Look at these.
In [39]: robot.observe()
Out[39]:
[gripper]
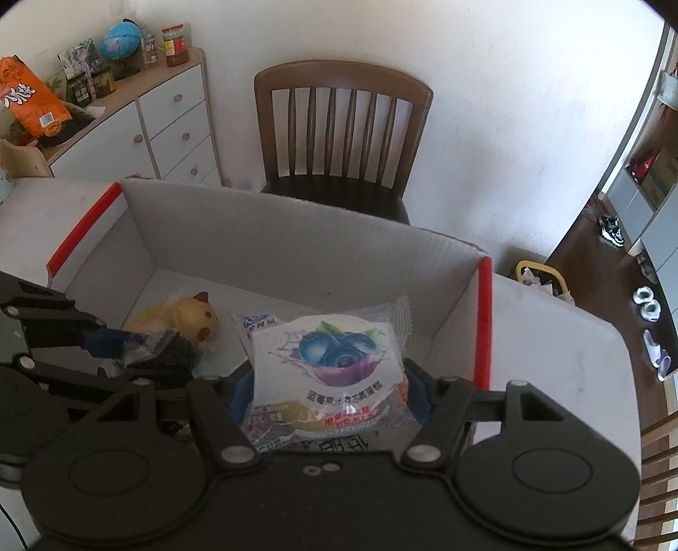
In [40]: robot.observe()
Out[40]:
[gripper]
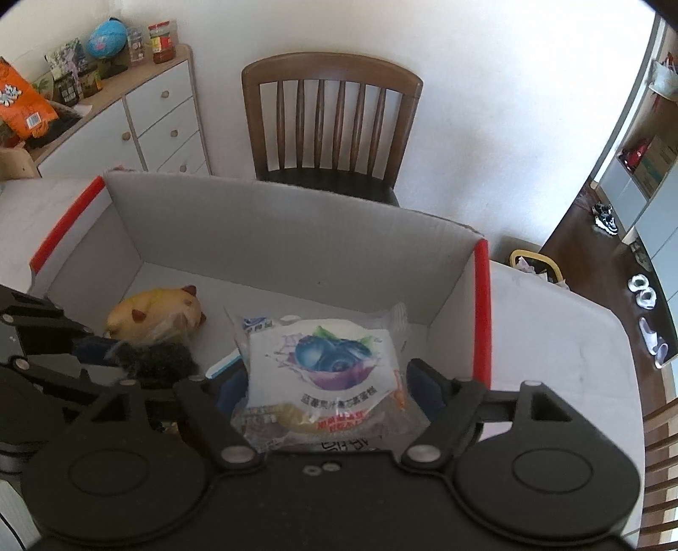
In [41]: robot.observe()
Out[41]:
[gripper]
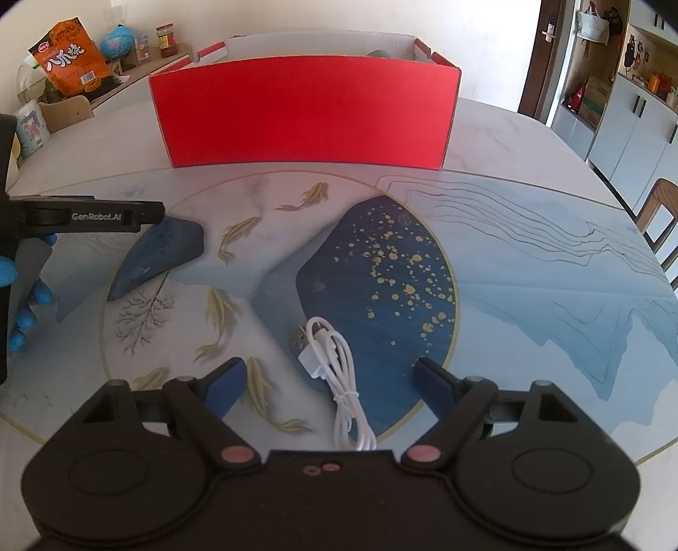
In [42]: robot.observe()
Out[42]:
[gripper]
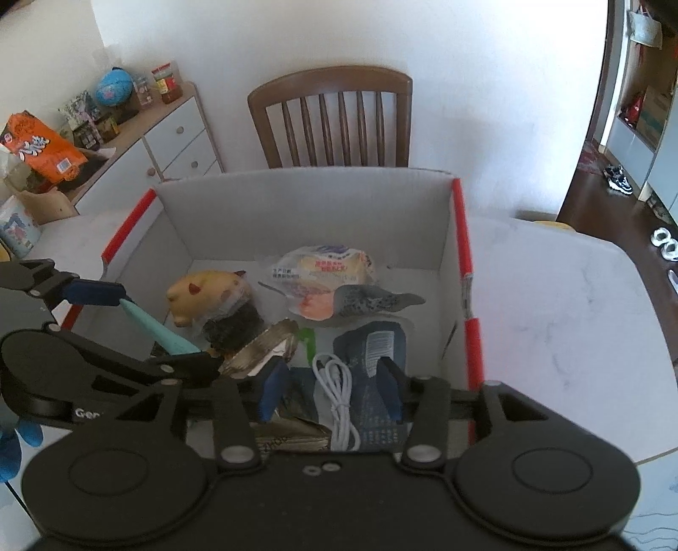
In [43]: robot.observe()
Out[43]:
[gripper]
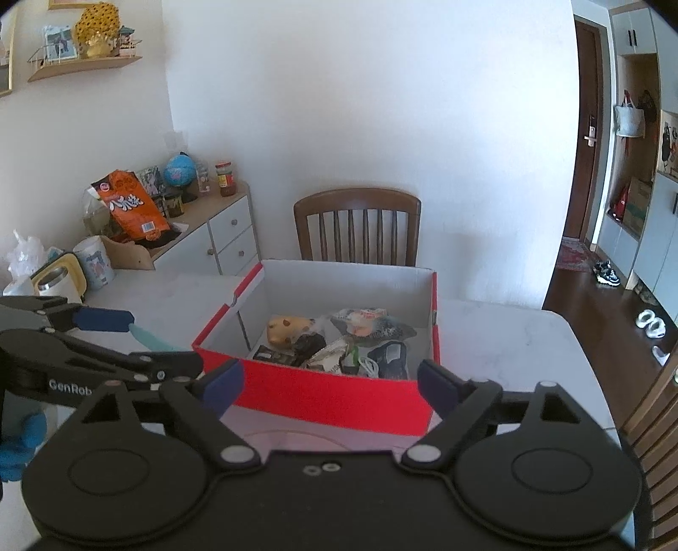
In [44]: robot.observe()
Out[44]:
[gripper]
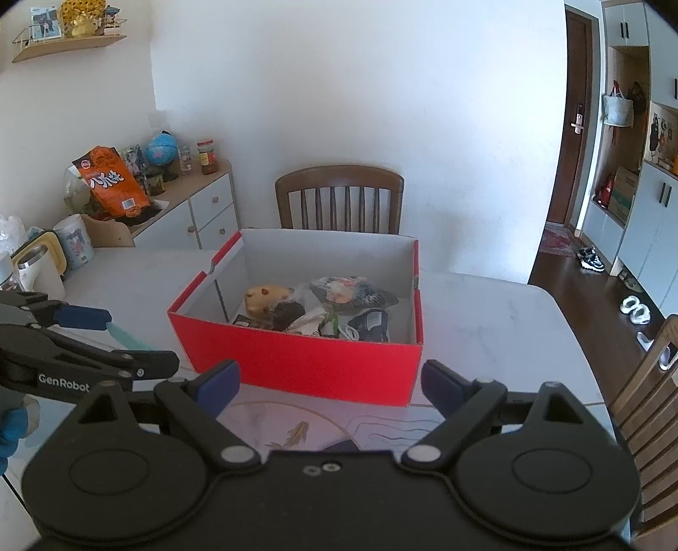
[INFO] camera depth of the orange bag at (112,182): 64.5 centimetres
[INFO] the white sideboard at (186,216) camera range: 93.7 centimetres
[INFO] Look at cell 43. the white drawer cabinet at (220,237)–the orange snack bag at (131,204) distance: 40.0 centimetres
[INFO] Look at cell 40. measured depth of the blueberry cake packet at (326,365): 11.3 centimetres
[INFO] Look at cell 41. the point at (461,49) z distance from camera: 81.6 centimetres
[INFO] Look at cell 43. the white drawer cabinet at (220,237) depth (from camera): 106.7 centimetres
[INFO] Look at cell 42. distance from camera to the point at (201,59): 73.7 centimetres
